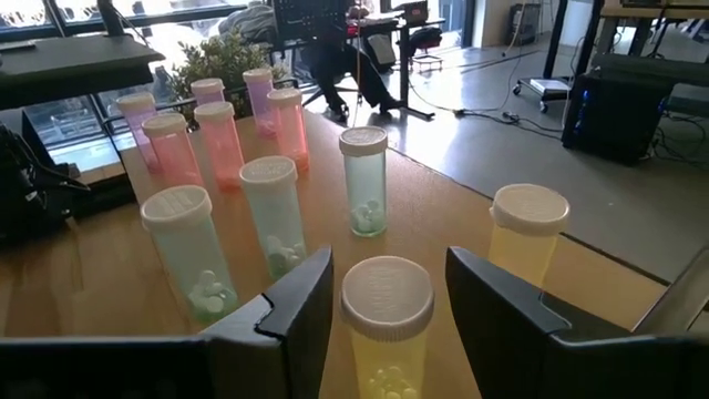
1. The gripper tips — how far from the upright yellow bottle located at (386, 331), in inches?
1 in
